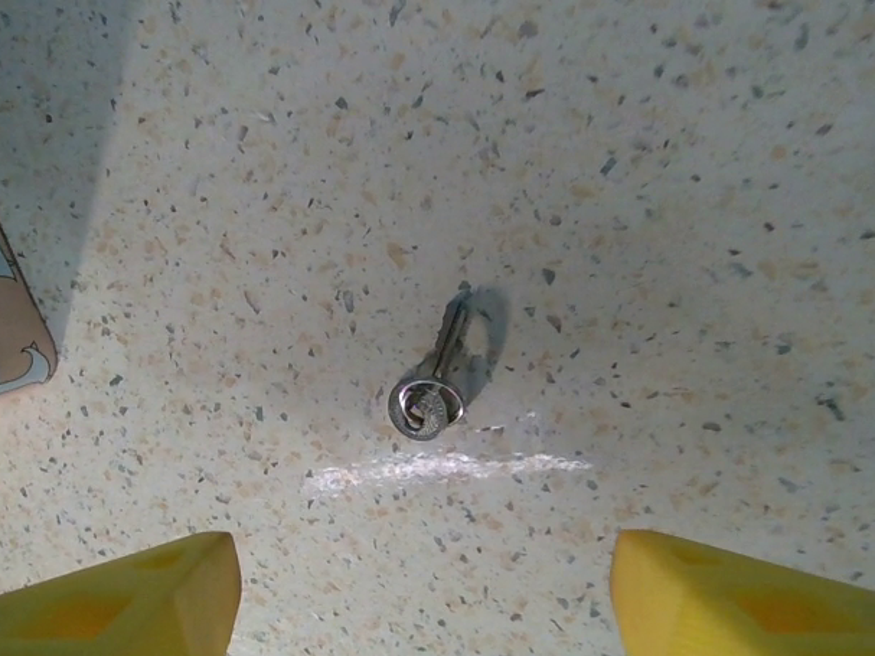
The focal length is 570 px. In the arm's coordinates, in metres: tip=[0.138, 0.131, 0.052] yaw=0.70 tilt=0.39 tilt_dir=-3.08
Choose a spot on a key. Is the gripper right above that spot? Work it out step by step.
Key: at (424, 404)
Going straight down, the gripper lands at: (480, 457)
Error right in the picture ≈ -0.012 m
Error up in the picture ≈ 0.013 m
Picture right, in the arm's axes = (cos(yaw), sin(yaw)) = (cos(0.70), sin(0.70)) = (0.765, 0.644)
Picture up, in the arm's axes = (-sin(yaw), cos(yaw)) = (-0.644, 0.765)
Move = error right * picture right + error up * picture up = -0.012 * (0.765, 0.644) + 0.013 * (-0.644, 0.765) = (-0.018, 0.002) m
Target = tip + move = (0.138, 0.131) + (-0.018, 0.002) = (0.120, 0.133) m
Distance to move = sqrt((-0.018)^2 + 0.002^2) = 0.018 m
Lined up (within 0.02 m)? 0.018 < 0.02, so yes
